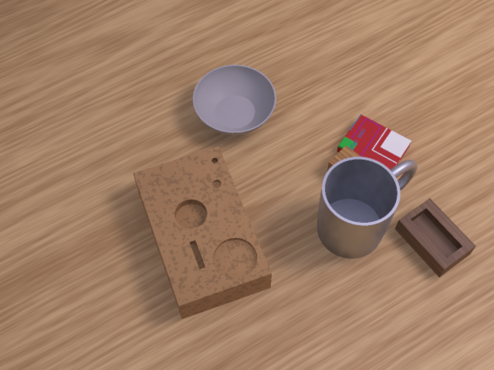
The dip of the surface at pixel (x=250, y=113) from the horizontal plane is 2°.
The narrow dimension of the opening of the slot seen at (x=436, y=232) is 21 mm.
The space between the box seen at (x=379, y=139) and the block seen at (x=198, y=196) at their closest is 122 mm.
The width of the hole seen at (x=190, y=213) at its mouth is 31 mm.
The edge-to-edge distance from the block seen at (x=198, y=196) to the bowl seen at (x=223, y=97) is 24 mm.
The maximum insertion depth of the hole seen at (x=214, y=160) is 6 mm.
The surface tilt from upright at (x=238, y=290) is 0°.
